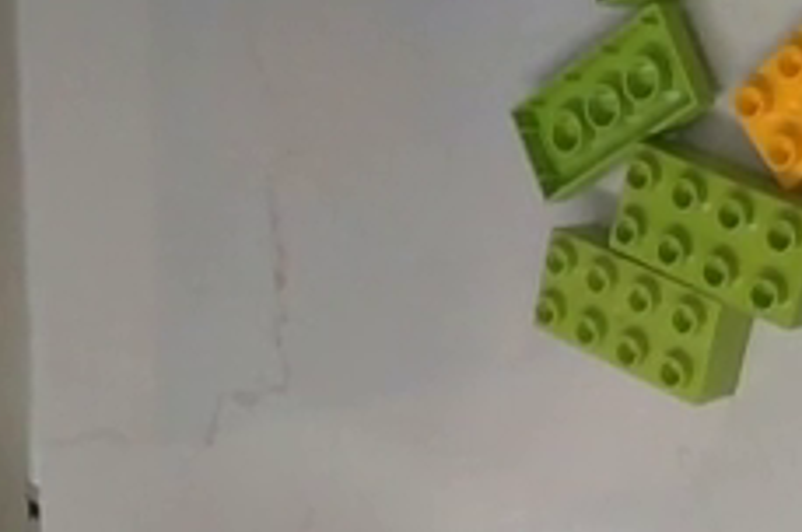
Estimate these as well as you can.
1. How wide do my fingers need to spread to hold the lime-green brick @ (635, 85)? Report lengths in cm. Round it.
about 3 centimetres
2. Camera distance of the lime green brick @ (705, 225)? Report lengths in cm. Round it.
about 37 centimetres
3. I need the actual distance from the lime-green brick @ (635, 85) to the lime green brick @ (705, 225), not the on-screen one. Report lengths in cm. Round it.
about 5 centimetres
